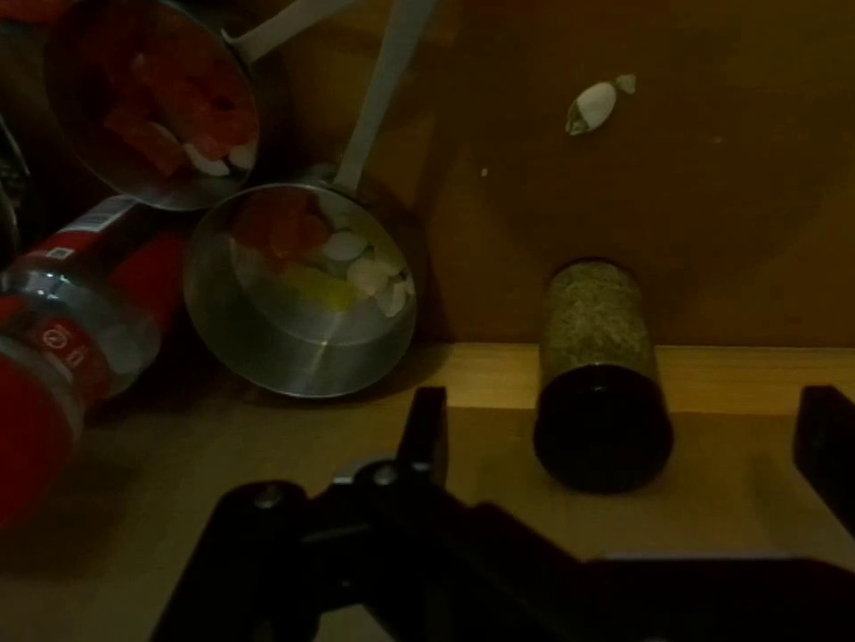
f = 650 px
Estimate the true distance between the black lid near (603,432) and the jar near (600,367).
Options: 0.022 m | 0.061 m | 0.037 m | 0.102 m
0.022 m

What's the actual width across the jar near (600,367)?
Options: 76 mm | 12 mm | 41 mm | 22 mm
41 mm

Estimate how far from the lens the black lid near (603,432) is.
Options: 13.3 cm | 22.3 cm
22.3 cm

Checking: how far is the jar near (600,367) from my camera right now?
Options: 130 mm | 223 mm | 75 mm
223 mm

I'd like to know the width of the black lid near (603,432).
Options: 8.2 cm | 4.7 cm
4.7 cm

